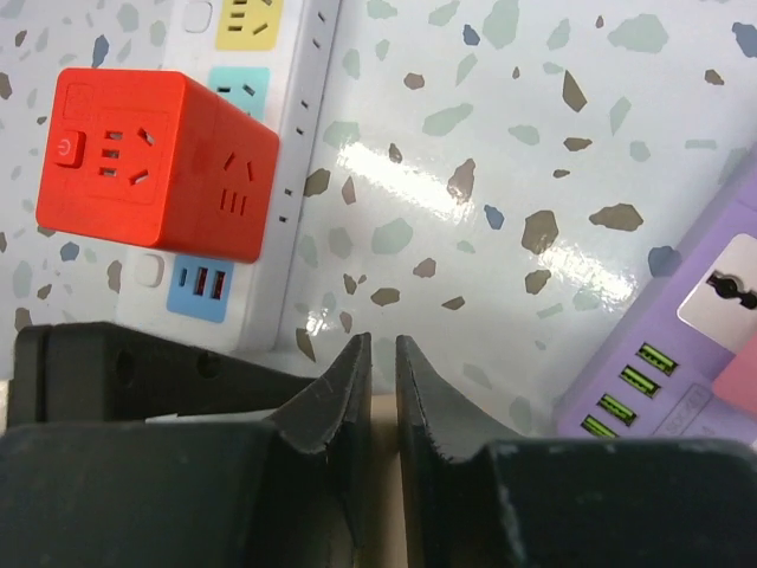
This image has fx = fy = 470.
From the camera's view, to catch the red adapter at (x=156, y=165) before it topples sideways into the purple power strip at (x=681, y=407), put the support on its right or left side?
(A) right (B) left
(A)
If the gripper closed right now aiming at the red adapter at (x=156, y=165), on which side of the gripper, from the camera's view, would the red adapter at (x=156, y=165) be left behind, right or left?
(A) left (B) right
(A)
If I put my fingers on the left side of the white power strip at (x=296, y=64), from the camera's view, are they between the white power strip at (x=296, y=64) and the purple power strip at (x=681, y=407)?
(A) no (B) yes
(A)
